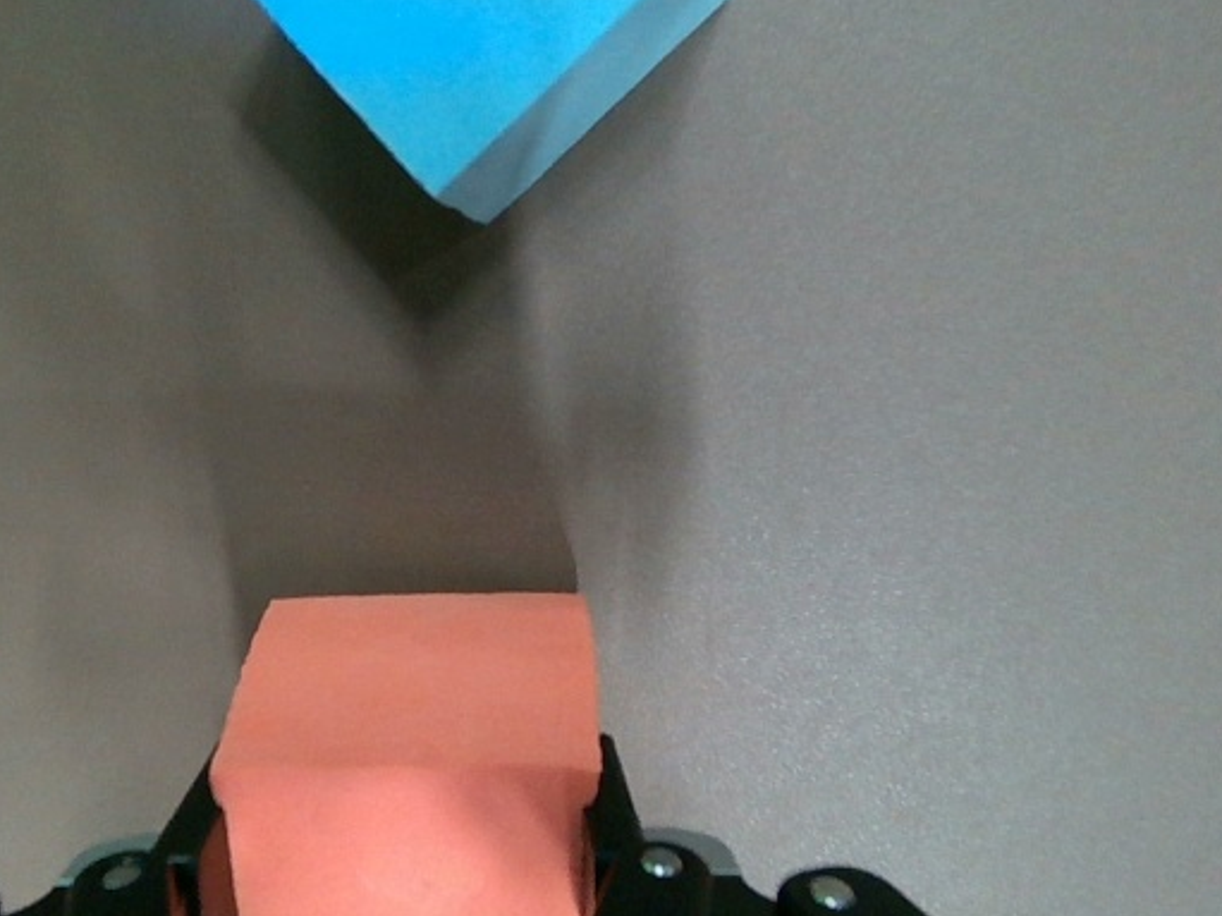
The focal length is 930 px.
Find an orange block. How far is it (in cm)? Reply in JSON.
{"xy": [405, 771], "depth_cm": 12.7}
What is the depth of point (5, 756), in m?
0.213
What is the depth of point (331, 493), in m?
0.192
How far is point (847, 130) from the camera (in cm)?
16.8
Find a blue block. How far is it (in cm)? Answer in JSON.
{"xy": [479, 5], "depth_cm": 11.8}
